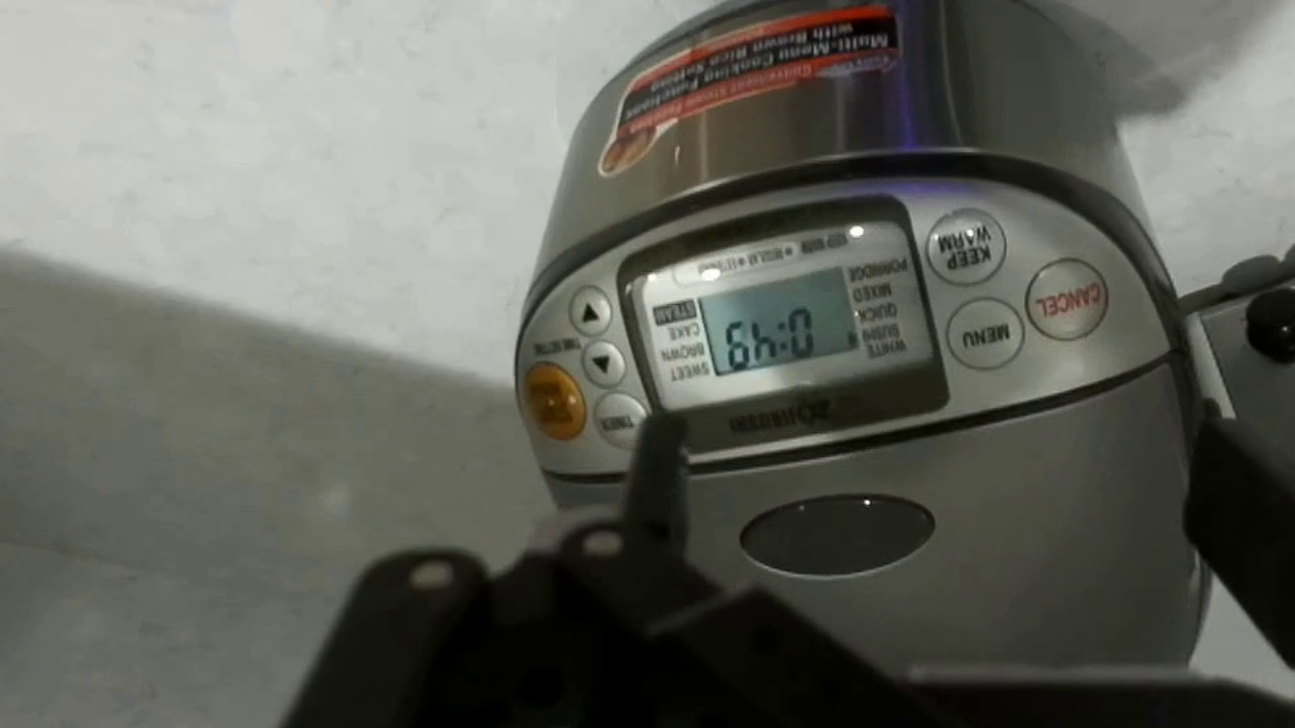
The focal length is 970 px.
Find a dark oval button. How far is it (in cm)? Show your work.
Pixel: (837, 533)
Endpoints: (740, 535), (932, 535)
Apparent size = 932 − 740 = 192 px
Physical size ≈ 5.7 cm
Depth = focal length × physical size ÷ apparent size = 970 × 5.7 ÷ 192 = 28.8 cm
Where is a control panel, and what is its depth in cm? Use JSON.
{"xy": [825, 317], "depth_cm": 26.7}
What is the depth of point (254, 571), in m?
0.73
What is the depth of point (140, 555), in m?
0.72
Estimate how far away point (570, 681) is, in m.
0.12
